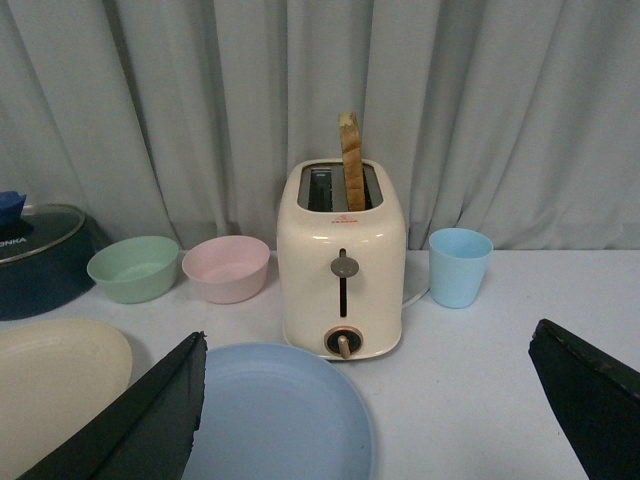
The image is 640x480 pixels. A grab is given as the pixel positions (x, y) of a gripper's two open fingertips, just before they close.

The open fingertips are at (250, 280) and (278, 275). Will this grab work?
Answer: No

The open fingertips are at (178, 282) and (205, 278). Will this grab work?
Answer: Yes

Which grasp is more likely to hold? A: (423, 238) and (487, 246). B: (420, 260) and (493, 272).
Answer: B

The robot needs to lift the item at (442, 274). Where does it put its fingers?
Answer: [[420, 253], [494, 267]]

